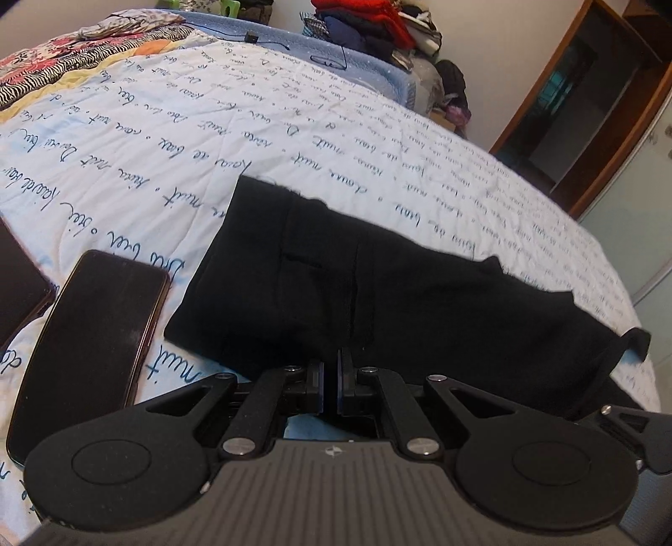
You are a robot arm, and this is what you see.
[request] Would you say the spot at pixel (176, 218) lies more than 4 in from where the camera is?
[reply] Yes.
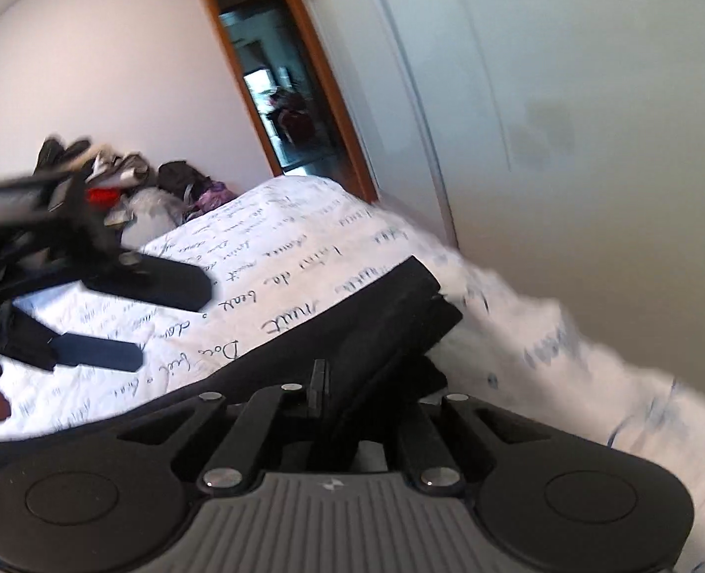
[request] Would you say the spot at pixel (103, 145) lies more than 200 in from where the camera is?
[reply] No.
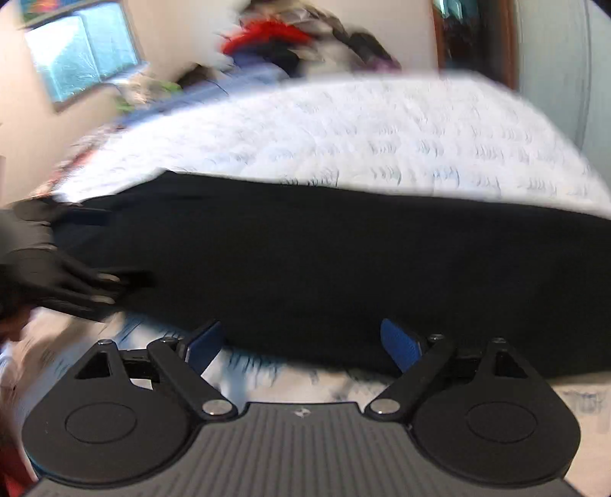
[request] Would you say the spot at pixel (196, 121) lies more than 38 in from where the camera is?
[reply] No.
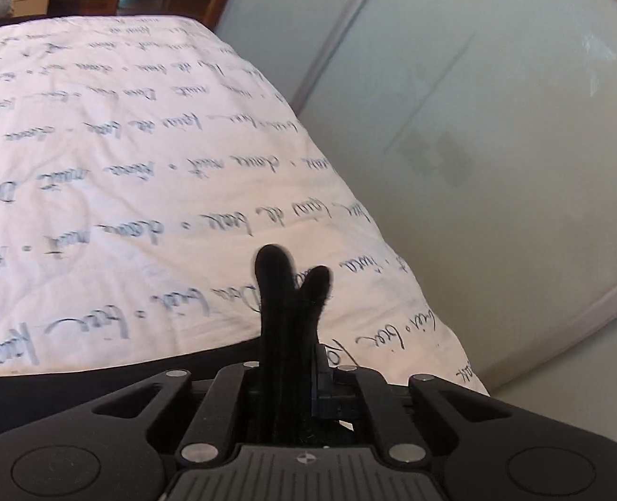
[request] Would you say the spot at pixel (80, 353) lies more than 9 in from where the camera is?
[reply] No.
